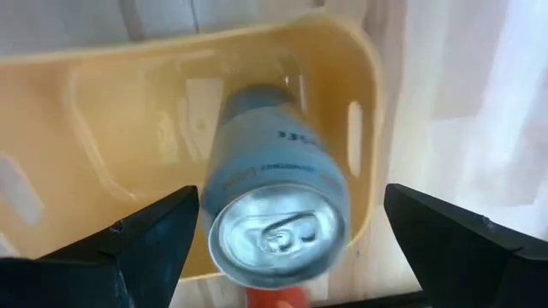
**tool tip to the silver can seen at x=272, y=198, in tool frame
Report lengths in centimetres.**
Left by 1.1 cm, up by 0.6 cm, back by 0.9 cm

